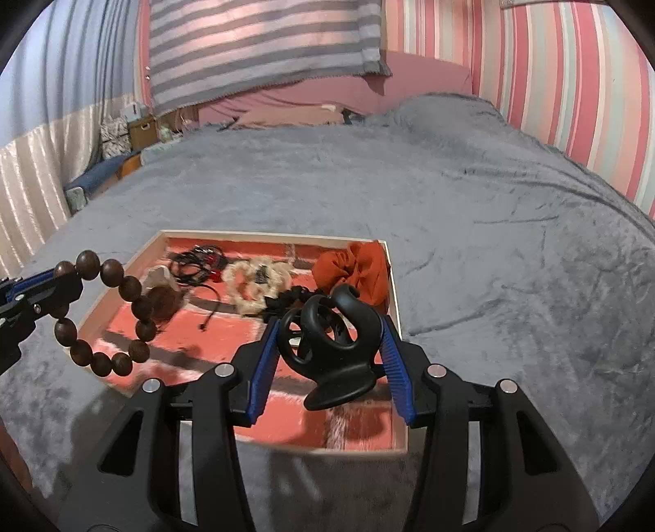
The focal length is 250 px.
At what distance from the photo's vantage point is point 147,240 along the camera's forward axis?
0.368 metres

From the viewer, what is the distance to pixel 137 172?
736 mm

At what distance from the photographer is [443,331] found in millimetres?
232

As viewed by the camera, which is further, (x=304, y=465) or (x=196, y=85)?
(x=196, y=85)

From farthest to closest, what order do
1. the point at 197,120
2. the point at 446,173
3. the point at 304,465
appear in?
the point at 197,120 > the point at 446,173 > the point at 304,465

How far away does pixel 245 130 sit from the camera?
3.803 feet

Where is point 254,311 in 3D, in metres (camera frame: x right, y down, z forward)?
(-0.073, 0.051, 0.246)

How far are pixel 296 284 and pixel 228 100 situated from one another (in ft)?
5.662

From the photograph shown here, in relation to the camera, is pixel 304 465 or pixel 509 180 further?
pixel 509 180

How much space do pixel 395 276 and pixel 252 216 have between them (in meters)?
0.259

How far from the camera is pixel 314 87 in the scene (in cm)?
137.9

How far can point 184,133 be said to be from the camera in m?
1.537

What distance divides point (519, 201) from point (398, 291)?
0.355 meters

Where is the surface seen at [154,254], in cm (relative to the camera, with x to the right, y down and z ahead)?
(-25.4, -0.9, 31.1)

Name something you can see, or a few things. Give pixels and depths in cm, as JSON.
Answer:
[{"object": "tray", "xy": [393, 294], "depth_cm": 23.7}, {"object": "orange scrunchie", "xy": [353, 271], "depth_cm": 25.4}]

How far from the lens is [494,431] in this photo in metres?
0.051

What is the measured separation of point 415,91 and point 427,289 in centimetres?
166.7

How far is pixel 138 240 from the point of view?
37.0 centimetres
